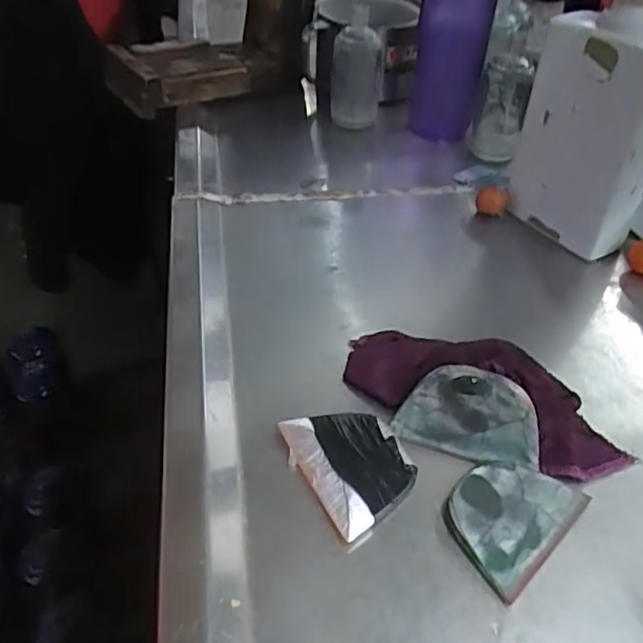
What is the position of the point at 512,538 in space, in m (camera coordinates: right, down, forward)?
(0.102, 0.116, 0.346)

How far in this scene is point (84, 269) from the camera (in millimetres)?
1256

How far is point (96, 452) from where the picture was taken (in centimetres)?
100.0

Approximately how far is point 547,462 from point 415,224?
298 mm

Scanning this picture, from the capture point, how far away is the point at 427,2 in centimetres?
65.0

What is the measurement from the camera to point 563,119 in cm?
53.6

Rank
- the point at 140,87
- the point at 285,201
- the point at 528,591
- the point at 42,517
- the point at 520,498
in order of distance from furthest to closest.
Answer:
1. the point at 42,517
2. the point at 140,87
3. the point at 285,201
4. the point at 520,498
5. the point at 528,591

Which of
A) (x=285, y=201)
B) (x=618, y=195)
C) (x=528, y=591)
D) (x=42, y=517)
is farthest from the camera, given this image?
(x=42, y=517)

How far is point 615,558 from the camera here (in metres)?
0.349

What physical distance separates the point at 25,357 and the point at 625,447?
943 mm

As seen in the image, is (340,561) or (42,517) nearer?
(340,561)

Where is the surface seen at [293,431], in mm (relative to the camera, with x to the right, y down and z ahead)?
(-17, 67, 394)

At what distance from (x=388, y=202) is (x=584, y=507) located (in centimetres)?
36.0

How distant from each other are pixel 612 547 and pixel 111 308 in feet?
3.710

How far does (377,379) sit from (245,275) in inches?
10.08

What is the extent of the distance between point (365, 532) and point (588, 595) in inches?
4.62

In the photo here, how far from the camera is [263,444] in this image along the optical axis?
40.1 centimetres

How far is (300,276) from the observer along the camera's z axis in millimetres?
620

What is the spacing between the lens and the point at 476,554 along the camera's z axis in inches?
13.28

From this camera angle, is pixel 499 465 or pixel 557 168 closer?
pixel 499 465

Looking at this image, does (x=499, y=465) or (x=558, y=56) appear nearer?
(x=499, y=465)

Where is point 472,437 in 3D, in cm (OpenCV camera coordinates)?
(9.1, 7.0, 39.2)

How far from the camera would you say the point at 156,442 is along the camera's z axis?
1045mm
